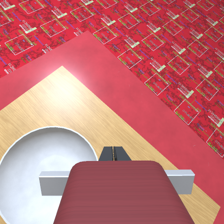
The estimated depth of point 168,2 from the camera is 172.1 centimetres.
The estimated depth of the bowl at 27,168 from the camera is 31.1 centimetres.
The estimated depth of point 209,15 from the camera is 176.1 centimetres.
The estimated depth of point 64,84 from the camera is 40.4 centimetres.
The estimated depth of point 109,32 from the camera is 141.0 centimetres.
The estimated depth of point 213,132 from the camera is 122.4 centimetres.
